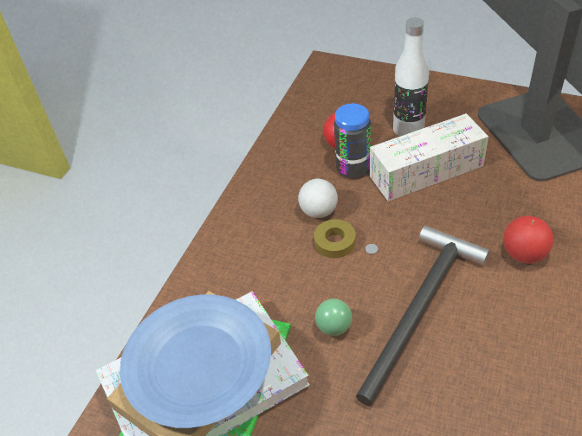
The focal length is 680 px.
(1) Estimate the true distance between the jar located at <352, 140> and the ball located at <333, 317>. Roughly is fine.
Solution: 33 cm
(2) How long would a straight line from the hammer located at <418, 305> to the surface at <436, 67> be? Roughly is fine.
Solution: 173 cm
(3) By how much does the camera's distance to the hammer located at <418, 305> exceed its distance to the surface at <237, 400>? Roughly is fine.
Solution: 14 cm
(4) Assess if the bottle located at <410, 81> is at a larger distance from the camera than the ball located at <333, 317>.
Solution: yes
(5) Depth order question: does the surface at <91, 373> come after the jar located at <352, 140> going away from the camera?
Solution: yes
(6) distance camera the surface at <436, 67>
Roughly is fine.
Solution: 254 cm
